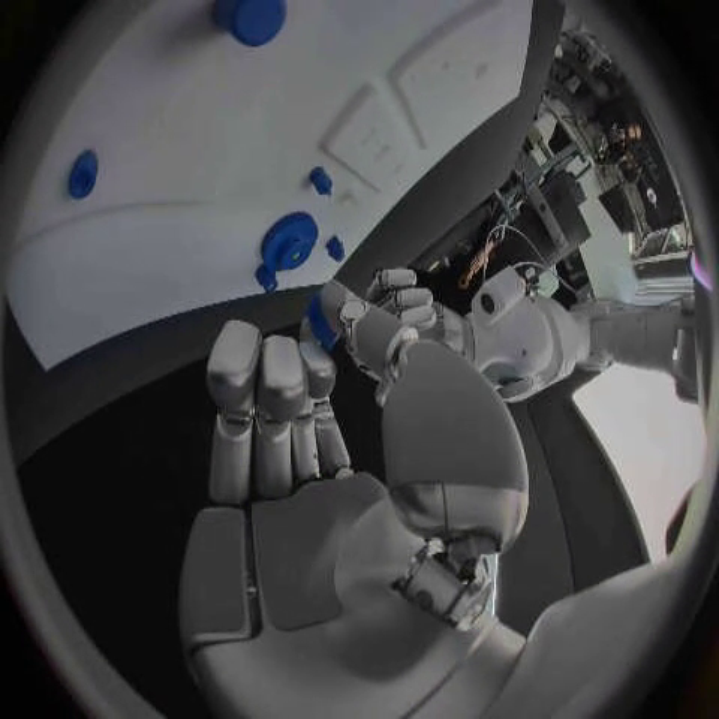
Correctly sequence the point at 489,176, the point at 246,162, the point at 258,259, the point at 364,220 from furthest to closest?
the point at 489,176 → the point at 364,220 → the point at 258,259 → the point at 246,162

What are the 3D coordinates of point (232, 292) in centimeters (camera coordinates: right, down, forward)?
(-13.2, -5.8, 19.6)

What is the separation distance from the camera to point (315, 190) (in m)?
0.155

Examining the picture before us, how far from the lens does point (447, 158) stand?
219mm

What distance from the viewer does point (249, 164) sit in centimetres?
9.7

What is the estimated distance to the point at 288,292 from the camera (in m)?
0.303

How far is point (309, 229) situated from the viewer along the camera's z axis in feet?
0.577

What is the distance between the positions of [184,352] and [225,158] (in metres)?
0.220

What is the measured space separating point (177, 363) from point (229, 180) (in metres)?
0.228

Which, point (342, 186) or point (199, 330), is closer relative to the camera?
point (342, 186)

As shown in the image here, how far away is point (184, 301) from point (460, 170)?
424 millimetres

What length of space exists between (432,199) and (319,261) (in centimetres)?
23.5

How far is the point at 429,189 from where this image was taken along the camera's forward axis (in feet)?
0.911

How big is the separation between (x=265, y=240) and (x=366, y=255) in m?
0.243

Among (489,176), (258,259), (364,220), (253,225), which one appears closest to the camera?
(253,225)

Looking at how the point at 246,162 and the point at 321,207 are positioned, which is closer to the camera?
the point at 246,162

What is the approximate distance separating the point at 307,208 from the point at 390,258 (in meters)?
0.346

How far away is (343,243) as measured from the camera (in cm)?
26.8

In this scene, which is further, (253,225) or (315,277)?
(315,277)

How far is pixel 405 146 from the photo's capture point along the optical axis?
0.153m

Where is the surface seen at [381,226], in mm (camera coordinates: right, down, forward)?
(46, -173, 305)

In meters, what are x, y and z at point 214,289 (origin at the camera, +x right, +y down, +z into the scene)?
(-0.138, -0.055, 0.171)

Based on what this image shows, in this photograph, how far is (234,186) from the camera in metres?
0.102
